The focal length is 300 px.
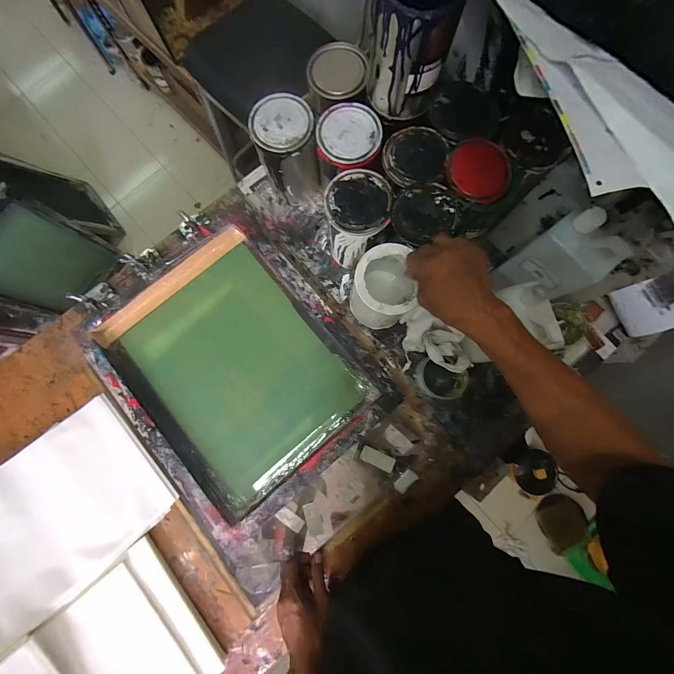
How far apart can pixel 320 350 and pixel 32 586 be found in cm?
60.9

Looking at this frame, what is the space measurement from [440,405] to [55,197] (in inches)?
75.50

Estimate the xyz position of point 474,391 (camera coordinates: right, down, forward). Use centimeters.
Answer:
(26.1, 10.3, 56.5)

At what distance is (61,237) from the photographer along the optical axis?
3.742 ft

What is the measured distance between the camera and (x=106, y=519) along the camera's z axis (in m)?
0.526

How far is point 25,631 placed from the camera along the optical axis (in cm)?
46.0

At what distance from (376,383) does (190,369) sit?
361mm

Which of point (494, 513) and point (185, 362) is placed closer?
point (185, 362)

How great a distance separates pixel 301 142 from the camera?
0.486 m

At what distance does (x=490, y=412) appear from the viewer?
0.558 metres

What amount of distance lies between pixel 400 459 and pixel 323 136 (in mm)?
573

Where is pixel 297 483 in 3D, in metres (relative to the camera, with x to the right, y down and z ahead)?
(-0.070, 0.257, 0.519)

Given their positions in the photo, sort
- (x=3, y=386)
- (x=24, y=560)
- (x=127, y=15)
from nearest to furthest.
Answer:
(x=24, y=560) → (x=3, y=386) → (x=127, y=15)

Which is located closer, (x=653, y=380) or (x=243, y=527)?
(x=243, y=527)

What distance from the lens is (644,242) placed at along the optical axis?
1.321ft

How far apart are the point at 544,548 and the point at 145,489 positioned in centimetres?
147.2

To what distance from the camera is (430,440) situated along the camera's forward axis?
1.821ft

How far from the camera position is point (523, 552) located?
1222 mm

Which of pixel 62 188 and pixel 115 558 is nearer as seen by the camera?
pixel 115 558

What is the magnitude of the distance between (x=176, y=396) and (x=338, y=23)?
1.119 metres

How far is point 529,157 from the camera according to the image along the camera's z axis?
1.550ft

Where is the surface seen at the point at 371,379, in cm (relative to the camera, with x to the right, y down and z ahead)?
(6.3, 7.8, 54.4)

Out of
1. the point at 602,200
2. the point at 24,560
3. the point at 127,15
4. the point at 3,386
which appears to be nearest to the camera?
the point at 602,200
